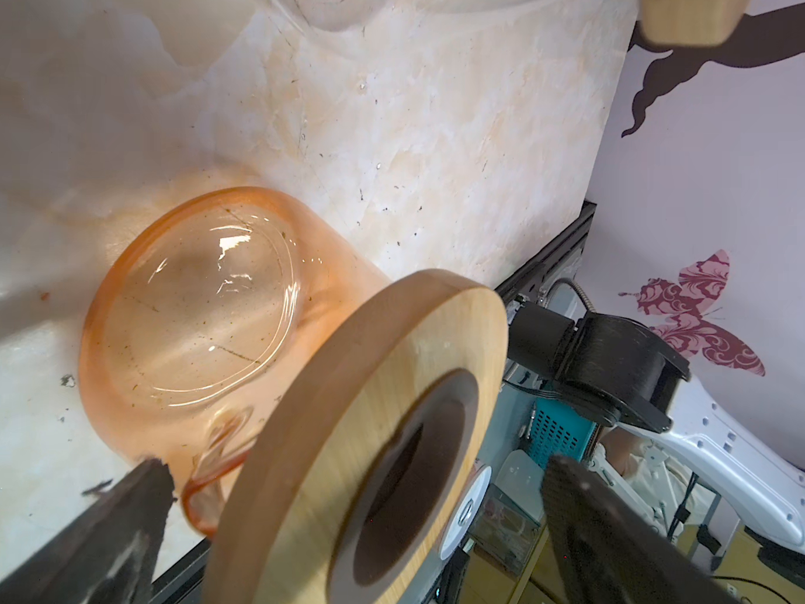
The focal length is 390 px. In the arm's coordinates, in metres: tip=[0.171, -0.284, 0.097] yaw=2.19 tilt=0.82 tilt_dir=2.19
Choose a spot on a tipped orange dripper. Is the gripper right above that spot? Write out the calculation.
Tipped orange dripper: at (200, 322)
Spot straight below the gripper: (178, 329)
Error right in the picture ≈ 0.008 m
Error up in the picture ≈ -0.001 m
Picture right, in the arm's axes = (cos(yaw), sin(yaw)) = (cos(2.19), sin(2.19)) = (-0.580, 0.814)
Picture up, in the arm's axes = (-sin(yaw), cos(yaw)) = (-0.814, -0.580)
Move = error right × picture right + error up × picture up = 0.008 × (-0.580, 0.814) + (-0.001) × (-0.814, -0.580) = (-0.004, 0.007) m
Goal = tip + move = (0.171, -0.284) + (-0.004, 0.007) = (0.167, -0.277) m
Length of the move = √((-0.004)² + 0.007²) = 0.008 m
Lined up (within 0.02 m)? 0.008 < 0.02, so yes
